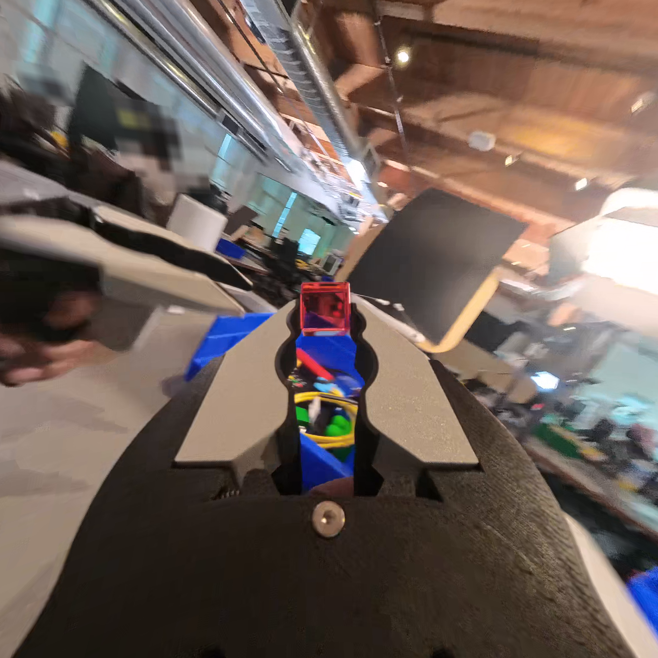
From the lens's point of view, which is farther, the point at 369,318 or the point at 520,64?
the point at 520,64

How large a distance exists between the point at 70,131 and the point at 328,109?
113.73 inches

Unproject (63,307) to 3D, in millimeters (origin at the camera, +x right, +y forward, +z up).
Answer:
(-124, 129, 10)

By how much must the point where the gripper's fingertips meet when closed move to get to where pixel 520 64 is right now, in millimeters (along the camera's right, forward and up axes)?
(1744, 2366, 2395)

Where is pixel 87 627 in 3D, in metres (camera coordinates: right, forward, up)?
(-0.034, 0.039, -0.042)

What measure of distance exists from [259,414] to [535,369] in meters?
2.018

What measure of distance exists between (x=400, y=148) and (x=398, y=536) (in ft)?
18.224

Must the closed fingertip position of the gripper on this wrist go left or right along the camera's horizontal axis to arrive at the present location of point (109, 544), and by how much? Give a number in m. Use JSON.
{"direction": "left", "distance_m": 0.039}

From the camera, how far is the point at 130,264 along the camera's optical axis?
0.416 feet

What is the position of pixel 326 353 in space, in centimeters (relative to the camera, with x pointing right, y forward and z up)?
(-0.5, 54.1, -4.9)

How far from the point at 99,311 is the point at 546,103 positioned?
410.4 cm

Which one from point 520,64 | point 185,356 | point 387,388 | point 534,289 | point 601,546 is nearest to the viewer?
point 387,388

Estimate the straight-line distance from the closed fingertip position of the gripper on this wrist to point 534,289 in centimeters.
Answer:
530.5

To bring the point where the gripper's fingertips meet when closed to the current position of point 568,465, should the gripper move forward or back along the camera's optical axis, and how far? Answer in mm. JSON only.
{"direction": "forward", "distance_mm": 1421}

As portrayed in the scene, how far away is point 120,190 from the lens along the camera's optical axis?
1845 millimetres

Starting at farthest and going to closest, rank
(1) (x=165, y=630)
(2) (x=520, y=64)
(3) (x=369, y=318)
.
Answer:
1. (2) (x=520, y=64)
2. (3) (x=369, y=318)
3. (1) (x=165, y=630)

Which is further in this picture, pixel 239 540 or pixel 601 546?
pixel 601 546

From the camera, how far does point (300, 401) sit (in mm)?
397

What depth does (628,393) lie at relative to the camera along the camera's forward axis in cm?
417.1

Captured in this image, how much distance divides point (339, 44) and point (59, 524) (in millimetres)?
4899

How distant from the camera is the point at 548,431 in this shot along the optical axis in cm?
183.2

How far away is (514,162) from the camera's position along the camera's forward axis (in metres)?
3.761

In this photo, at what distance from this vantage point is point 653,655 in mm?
324

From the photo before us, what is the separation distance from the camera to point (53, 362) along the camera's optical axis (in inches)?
6.56

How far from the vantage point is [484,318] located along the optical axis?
1834 millimetres

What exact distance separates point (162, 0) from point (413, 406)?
5620mm

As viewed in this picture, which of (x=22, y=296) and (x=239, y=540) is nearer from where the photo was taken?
(x=239, y=540)
